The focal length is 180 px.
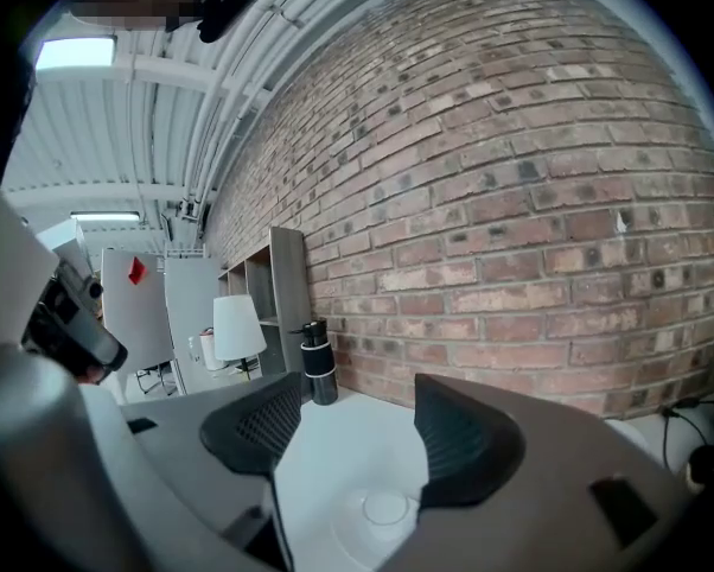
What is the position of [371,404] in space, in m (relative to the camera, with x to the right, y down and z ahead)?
(0.045, 0.345, 0.467)

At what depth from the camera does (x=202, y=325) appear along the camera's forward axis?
1.216 m

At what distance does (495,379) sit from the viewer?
0.971 ft

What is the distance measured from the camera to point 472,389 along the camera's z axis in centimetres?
6.7

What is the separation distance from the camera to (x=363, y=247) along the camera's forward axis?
0.488 m

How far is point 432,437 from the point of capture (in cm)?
7.2

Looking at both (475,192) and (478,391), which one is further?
(475,192)

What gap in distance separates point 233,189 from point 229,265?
717mm

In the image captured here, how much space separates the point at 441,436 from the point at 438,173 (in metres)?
0.447

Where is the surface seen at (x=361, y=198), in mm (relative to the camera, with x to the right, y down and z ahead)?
(13, -248, 480)

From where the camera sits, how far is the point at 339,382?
0.592 metres

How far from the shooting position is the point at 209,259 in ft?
4.300

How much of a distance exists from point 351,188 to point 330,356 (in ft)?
1.644

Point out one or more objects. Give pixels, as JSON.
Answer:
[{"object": "dish", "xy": [378, 509]}]

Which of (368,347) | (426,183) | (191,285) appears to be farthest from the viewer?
(191,285)

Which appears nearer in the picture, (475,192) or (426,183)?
(475,192)

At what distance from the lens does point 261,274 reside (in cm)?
75.1

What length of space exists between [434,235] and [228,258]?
5.774 ft
